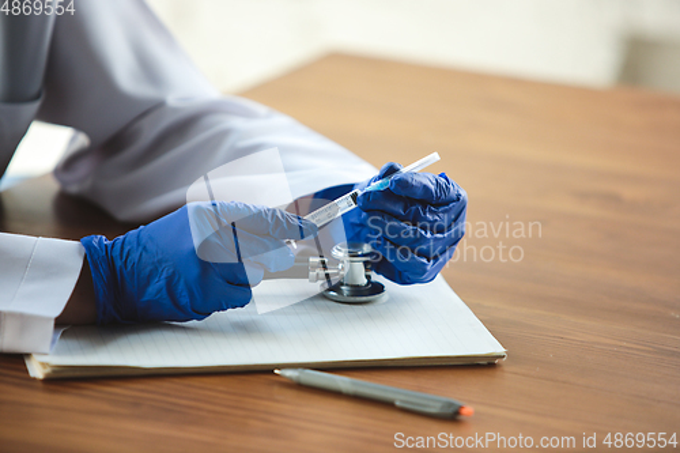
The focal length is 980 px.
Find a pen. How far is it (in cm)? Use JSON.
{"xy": [380, 393], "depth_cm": 56.9}
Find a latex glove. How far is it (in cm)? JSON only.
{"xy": [189, 261], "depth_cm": 61.4}
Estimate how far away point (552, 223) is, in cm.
85.7
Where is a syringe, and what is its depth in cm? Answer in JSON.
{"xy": [354, 195], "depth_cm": 66.1}
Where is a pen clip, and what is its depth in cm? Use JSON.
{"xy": [430, 407], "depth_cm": 56.1}
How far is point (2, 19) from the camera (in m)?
0.772
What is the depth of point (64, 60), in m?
0.825
